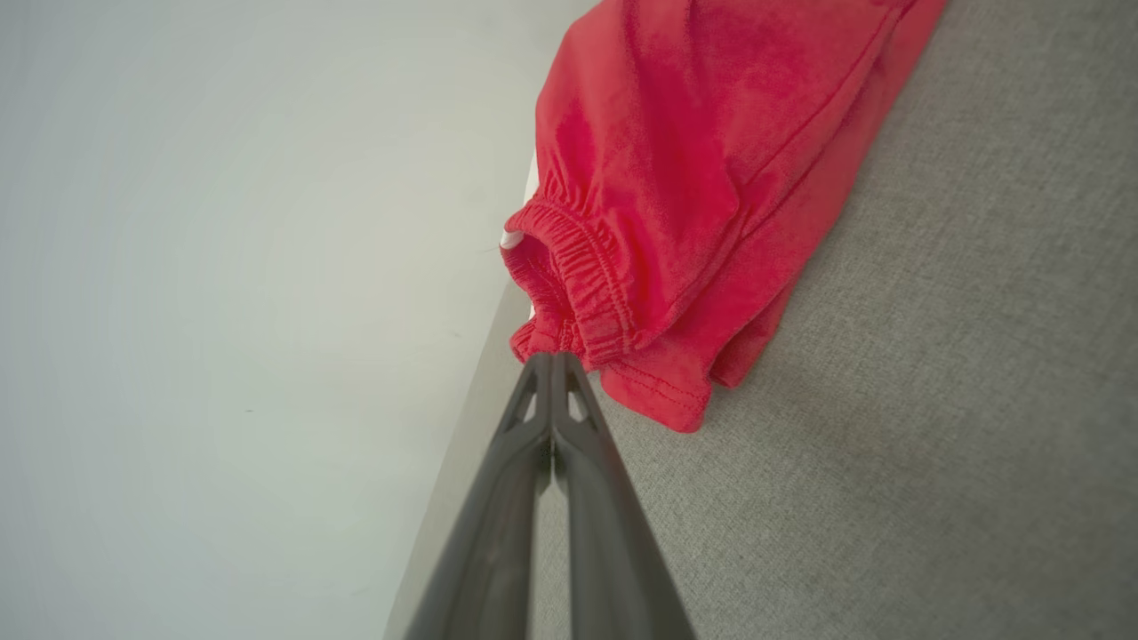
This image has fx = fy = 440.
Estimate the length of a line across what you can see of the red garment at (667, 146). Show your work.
Actual size: about 14.2 cm
Endpoints: (545, 84), (828, 228)
Apparent size = sqrt((828 - 545)^2 + (228 - 84)^2) = 318 px
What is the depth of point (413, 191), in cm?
50.6
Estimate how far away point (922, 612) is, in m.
0.149
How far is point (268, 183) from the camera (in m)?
0.459
